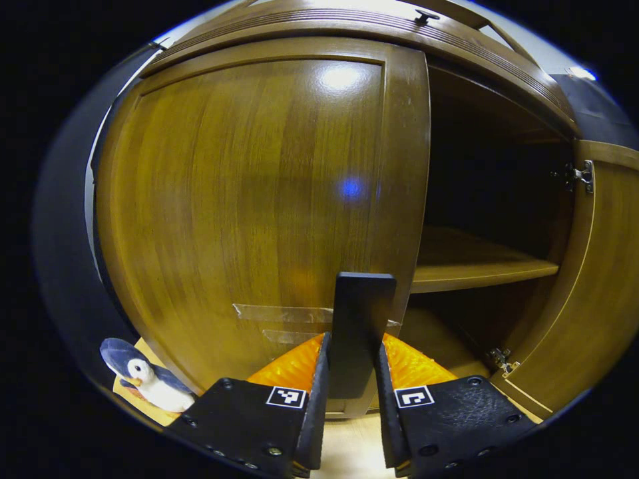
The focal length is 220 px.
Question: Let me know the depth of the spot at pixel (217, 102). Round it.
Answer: 0.09 m

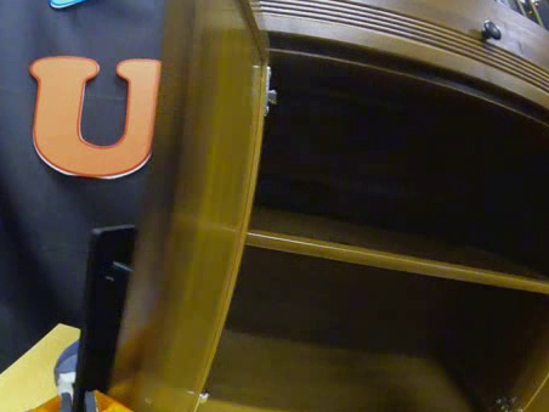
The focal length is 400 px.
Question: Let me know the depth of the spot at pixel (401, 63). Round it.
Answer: 0.33 m

